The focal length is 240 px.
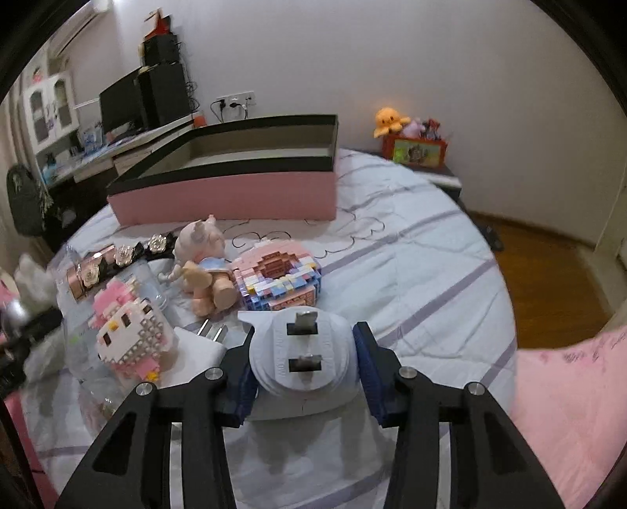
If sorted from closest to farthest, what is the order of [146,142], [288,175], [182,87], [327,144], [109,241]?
[288,175] → [109,241] → [327,144] → [146,142] → [182,87]

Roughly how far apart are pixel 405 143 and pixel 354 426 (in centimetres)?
120.2

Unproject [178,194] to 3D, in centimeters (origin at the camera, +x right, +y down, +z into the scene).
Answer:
(-12.6, -7.1, 20.2)

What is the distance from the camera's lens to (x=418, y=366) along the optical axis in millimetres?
108

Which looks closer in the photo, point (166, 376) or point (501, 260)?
point (166, 376)

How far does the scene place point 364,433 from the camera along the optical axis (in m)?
0.087

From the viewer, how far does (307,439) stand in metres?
0.087

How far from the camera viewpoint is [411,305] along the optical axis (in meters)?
0.136

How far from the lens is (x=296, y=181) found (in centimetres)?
18.4

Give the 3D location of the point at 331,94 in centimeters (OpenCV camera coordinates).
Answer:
(12.0, -91.8, 103.6)

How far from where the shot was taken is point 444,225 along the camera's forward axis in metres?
0.192

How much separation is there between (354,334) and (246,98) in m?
1.439

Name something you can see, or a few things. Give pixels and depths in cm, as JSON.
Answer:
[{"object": "white plug adapter", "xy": [304, 358], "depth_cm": 7.8}]

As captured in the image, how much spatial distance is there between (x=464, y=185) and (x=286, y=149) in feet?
4.656

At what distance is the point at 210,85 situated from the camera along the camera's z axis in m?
1.021

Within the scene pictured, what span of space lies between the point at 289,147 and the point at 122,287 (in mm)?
338

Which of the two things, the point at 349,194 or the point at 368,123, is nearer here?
the point at 349,194

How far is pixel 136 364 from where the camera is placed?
82mm
